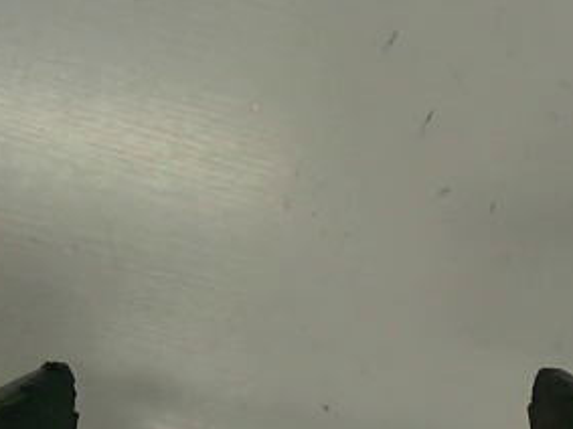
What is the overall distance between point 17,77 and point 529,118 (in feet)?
0.720

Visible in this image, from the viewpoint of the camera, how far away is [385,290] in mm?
320

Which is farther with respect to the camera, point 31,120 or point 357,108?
point 31,120

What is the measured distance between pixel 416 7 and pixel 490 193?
0.268 feet

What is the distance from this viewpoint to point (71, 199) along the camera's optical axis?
0.350 m

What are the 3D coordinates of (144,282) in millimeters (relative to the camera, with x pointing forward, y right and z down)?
(340, -60, 29)

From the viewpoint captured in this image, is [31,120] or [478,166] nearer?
[478,166]

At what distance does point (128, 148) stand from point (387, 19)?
4.78 inches

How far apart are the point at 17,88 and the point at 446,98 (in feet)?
0.610

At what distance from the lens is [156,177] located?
1.126ft

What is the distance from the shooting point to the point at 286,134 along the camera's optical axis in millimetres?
334

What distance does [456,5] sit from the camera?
0.325 metres

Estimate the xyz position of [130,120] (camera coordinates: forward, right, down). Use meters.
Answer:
(0.348, -0.066, -0.039)

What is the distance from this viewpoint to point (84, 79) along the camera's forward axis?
35.4 centimetres

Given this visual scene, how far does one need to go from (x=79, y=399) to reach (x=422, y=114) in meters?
0.188

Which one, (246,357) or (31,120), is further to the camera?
(31,120)

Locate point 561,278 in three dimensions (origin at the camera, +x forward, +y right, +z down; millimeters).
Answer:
(307, 109, 25)

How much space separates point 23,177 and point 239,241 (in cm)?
10.2

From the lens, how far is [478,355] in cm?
31.1

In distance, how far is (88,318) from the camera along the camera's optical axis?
13.55 inches

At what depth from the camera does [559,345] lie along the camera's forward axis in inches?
12.01
